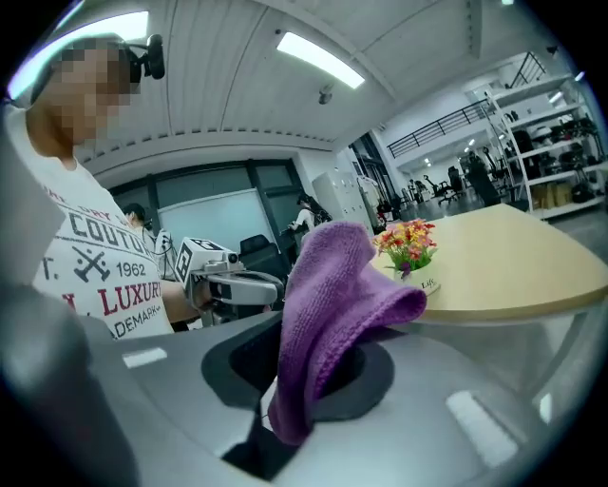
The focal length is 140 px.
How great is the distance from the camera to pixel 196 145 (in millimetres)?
1606

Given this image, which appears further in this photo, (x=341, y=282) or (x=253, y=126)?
(x=253, y=126)

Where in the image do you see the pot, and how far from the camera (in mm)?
(418,278), 304 mm

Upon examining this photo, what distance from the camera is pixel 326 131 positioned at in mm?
2814

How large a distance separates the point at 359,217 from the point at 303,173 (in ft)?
4.829

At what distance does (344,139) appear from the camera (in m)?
3.095

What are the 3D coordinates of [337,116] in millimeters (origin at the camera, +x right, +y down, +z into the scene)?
(741, -2548, 2330)

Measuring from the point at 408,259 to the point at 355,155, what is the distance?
546.0 cm

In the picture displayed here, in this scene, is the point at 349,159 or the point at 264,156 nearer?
the point at 264,156

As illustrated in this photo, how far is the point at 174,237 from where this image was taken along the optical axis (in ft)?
5.627

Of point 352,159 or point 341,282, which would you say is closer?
point 341,282

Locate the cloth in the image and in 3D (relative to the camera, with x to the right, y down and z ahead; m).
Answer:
[328, 313], at (0.014, 0.036, 0.068)

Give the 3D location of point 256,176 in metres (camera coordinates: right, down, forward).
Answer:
(-0.844, -1.227, 2.492)

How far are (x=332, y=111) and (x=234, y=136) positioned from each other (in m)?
1.849

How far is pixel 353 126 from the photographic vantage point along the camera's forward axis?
2723 millimetres

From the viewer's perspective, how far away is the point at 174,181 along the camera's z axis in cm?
180.3

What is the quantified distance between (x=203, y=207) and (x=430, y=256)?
2.618 metres

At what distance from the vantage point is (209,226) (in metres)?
2.031

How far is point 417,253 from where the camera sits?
0.282 metres
